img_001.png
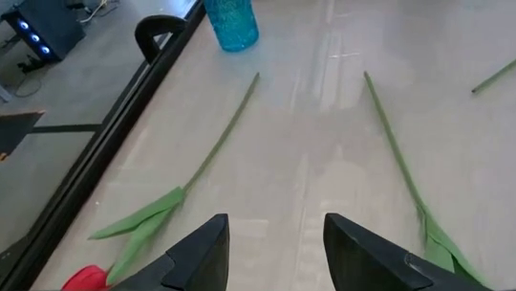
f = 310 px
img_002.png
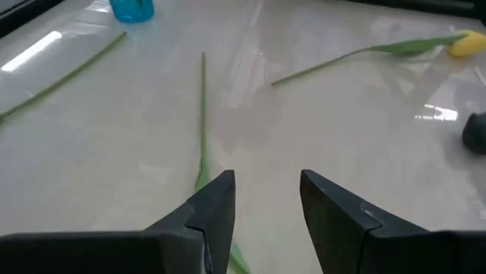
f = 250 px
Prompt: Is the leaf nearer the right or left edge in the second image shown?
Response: right

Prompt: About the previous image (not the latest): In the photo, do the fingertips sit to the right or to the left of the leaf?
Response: right

